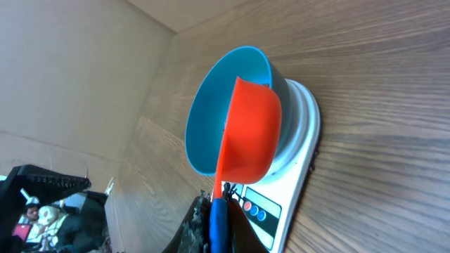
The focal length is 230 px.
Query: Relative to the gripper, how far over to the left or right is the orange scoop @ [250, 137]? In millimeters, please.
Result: right by 13 millimeters
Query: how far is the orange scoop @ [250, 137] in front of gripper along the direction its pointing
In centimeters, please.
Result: 2.7 centimeters
